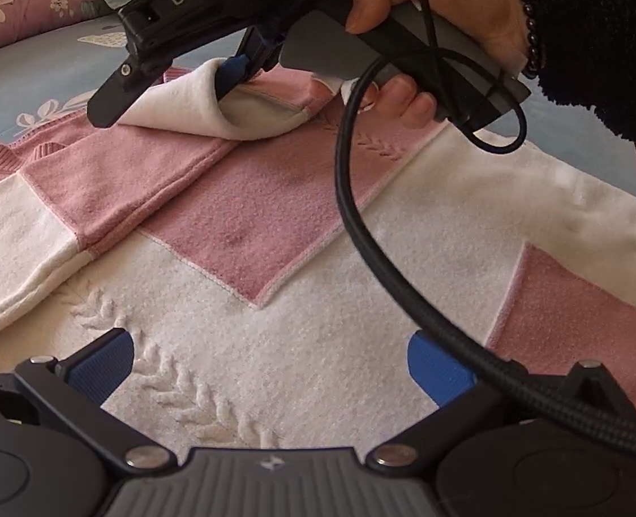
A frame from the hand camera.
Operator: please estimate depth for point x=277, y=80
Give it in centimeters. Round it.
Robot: 37 cm
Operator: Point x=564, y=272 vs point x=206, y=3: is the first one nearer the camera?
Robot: No
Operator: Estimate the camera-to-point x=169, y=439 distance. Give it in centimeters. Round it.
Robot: 14 cm
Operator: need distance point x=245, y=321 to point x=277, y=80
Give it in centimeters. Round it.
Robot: 27 cm
